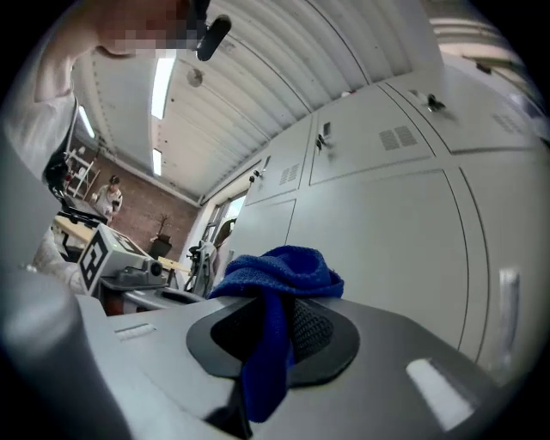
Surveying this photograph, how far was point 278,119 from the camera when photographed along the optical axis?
1.450 m

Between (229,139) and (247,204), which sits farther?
(229,139)

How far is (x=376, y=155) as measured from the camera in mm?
198

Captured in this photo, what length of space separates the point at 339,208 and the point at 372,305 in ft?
0.524

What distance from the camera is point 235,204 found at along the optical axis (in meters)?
2.902

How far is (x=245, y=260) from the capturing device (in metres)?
0.101

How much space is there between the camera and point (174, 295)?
5.08 inches

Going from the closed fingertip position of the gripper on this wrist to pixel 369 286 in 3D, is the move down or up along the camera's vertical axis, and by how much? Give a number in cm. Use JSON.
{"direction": "down", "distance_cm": 3.1}

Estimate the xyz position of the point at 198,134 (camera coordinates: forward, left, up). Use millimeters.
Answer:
(1854, 1343, 1527)

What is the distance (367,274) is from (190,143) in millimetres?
3076

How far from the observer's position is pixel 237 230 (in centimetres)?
45.8

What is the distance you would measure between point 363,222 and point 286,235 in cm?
15.3

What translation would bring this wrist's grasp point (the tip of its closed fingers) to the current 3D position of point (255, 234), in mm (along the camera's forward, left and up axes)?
(259, 48, 15)

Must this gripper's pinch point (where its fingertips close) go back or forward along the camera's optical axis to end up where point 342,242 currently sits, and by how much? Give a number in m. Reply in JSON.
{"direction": "forward", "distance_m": 0.082}

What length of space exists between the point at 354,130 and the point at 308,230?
0.950 feet

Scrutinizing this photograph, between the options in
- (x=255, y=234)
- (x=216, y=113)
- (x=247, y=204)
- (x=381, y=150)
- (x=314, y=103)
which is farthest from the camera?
(x=216, y=113)

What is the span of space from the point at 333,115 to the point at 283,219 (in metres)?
0.409

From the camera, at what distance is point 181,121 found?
1.599 meters

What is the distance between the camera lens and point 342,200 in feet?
0.719

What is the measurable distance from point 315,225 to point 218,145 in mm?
2542

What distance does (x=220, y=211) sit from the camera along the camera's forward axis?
3.522m

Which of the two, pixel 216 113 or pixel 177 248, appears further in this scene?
pixel 177 248

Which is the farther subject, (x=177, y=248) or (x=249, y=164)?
(x=177, y=248)

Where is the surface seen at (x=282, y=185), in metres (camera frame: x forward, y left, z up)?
(0.382, -0.022, 0.107)

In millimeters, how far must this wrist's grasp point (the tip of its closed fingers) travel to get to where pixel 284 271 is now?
28

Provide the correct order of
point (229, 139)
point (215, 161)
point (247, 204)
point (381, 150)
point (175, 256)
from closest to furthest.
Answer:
point (381, 150) → point (247, 204) → point (229, 139) → point (215, 161) → point (175, 256)

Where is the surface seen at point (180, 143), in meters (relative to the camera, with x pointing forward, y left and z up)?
(2.063, 1.932, 1.585)
